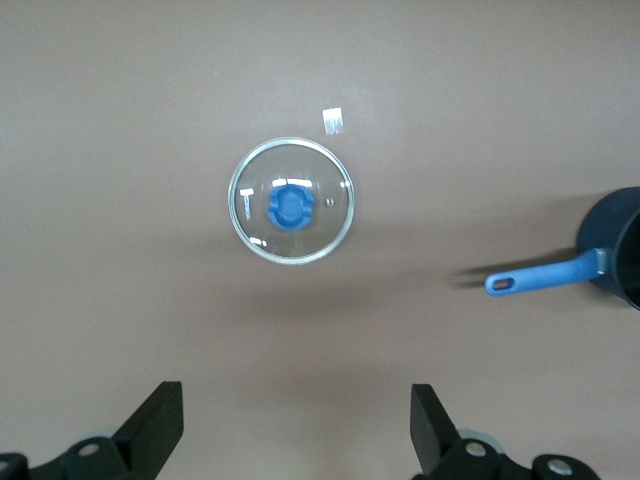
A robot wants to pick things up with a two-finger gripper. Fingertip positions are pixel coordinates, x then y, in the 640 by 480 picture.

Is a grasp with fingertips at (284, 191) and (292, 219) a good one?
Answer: No

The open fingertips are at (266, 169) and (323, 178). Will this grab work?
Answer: No

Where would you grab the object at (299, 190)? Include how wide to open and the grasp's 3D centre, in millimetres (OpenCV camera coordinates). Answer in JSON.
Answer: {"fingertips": [[263, 200], [318, 208]], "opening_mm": 75, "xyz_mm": [-43, -53, 519]}

